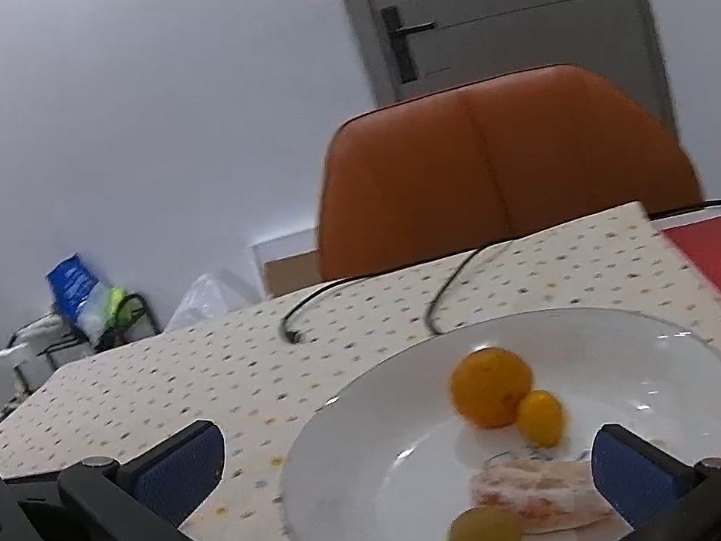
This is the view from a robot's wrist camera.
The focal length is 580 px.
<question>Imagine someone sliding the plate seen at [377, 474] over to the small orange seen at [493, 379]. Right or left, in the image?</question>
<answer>Right.</answer>
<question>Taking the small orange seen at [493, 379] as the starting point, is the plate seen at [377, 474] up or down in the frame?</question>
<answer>Down.</answer>
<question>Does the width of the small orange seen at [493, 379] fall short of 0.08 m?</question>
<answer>Yes.</answer>
